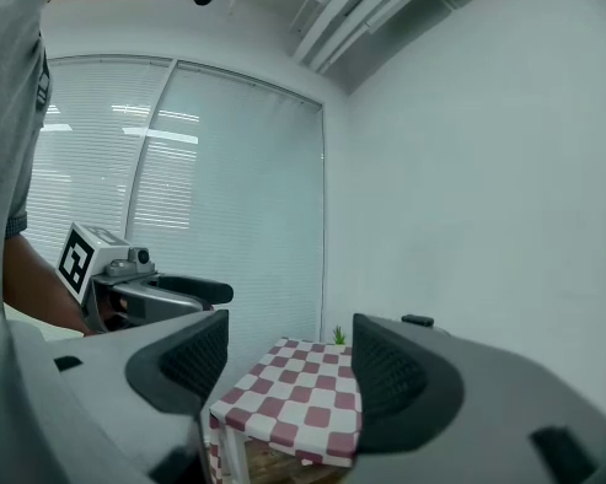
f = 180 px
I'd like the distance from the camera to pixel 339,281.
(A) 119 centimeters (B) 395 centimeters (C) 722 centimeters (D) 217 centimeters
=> (A) 119 centimeters
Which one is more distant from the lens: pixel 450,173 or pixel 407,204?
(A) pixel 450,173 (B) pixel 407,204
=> (B) pixel 407,204
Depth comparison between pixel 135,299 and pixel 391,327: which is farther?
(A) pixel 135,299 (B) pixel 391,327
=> (A) pixel 135,299
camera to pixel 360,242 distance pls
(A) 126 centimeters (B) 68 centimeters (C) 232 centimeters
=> (A) 126 centimeters
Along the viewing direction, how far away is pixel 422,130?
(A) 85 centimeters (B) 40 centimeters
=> (A) 85 centimeters
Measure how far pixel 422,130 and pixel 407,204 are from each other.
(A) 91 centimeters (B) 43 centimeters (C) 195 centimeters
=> (B) 43 centimeters
